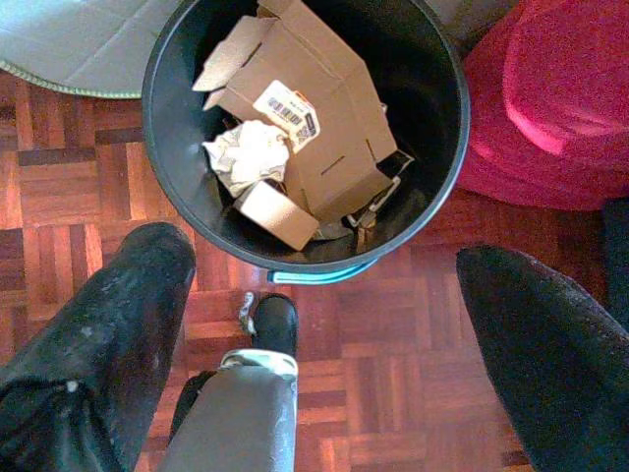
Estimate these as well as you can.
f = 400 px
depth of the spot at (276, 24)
41.3 centimeters.
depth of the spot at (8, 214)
64.6 centimeters.
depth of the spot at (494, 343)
8.6 centimeters.
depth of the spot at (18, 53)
47.9 centimeters.
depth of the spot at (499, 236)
66.0 centimeters.
